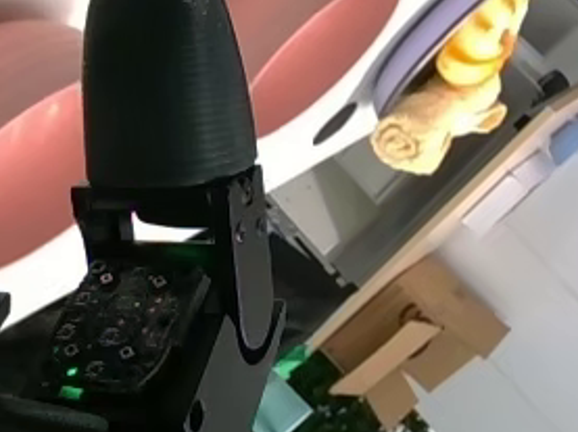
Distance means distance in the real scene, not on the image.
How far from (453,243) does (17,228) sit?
1.978m

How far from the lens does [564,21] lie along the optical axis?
2.045m

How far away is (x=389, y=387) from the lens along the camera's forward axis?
2.358 metres

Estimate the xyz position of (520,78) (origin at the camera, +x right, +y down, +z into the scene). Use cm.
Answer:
(49.6, -29.7, 187.2)

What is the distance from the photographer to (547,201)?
6.967 ft

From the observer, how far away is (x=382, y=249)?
205.4 centimetres

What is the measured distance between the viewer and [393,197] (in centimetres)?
204.7

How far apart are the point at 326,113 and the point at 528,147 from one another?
4.066 feet

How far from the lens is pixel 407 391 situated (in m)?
2.373

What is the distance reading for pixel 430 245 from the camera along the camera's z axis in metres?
2.152

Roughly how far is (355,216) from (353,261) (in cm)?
11.6

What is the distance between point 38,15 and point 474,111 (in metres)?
0.526

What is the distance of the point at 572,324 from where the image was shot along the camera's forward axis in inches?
86.12

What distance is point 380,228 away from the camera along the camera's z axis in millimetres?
2074

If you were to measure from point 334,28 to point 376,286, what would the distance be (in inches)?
66.92

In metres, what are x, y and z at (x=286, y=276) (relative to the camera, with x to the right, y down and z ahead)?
(-0.006, 0.091, 1.239)

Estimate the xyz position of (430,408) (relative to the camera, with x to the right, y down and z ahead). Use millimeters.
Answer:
(412, 567, 2472)
